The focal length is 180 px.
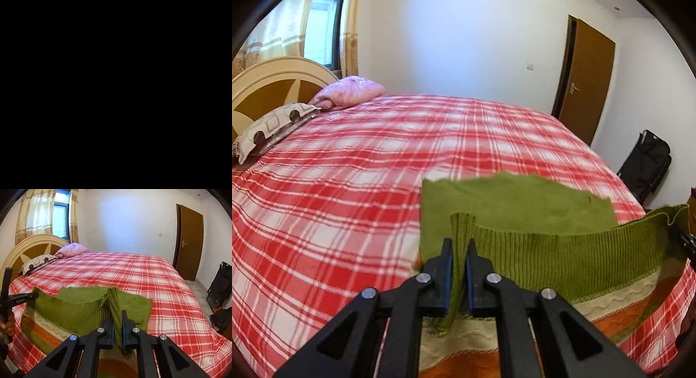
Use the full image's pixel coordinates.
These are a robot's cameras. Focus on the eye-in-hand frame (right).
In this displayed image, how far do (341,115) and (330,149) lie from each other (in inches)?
17.19

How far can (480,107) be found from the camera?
94.3cm

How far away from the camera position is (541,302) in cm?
5.9

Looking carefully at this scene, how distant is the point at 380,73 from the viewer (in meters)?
1.674

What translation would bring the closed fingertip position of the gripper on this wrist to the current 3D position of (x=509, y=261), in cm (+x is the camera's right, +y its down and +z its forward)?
(4.3, 1.8, 0.6)

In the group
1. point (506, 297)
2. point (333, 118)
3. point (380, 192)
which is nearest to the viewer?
point (506, 297)

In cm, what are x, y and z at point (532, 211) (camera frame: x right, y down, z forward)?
(13.3, 2.3, 29.8)

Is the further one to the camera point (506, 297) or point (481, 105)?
point (481, 105)

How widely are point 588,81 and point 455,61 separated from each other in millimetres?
1779

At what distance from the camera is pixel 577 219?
0.289 m

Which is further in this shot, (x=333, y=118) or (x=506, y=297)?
(x=333, y=118)

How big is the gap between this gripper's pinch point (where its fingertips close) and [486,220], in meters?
0.147

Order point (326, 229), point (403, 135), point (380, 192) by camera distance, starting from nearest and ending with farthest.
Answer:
point (326, 229), point (380, 192), point (403, 135)

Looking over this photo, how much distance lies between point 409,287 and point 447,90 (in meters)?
2.279

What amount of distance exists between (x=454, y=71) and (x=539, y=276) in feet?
7.408

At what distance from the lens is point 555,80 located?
1678 millimetres

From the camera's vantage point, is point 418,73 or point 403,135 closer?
point 403,135

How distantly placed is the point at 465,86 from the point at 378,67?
115.7 centimetres

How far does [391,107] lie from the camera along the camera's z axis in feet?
2.715

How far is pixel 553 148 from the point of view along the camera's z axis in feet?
1.912

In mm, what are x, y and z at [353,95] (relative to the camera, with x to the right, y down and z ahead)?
(-697, -676, 881)

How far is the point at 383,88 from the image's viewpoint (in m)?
1.183

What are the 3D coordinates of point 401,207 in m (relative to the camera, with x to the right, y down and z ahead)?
(-0.097, 0.015, 0.291)

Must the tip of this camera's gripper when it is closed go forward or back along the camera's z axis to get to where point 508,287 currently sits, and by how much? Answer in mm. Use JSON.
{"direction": "back", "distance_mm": 62}

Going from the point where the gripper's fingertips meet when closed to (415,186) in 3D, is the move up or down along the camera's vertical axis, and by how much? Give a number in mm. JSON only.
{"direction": "up", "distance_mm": 58}

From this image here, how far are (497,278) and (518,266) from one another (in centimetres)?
7.1

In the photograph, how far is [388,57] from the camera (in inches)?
60.88
